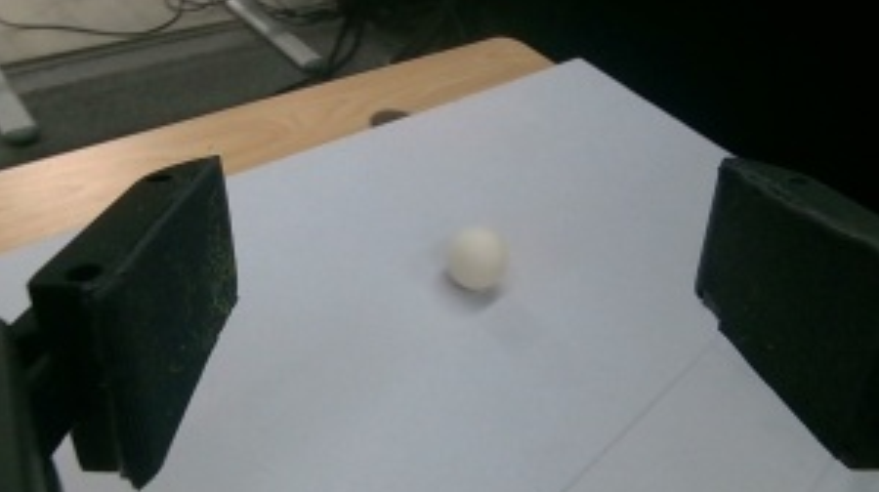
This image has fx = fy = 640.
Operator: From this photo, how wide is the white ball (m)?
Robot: 0.037 m
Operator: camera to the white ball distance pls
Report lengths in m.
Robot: 0.396 m
